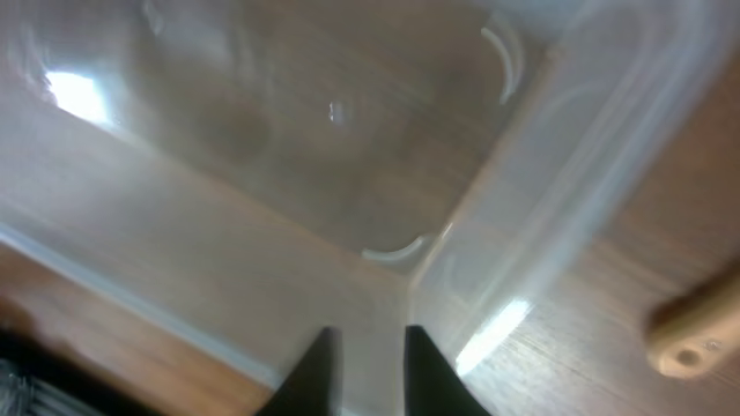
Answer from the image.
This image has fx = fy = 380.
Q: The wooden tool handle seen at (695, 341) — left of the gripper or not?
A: Nope.
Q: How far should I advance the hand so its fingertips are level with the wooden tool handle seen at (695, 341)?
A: Around 82 mm.
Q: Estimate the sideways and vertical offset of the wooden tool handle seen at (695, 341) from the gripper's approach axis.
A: Right by 177 mm and down by 78 mm.
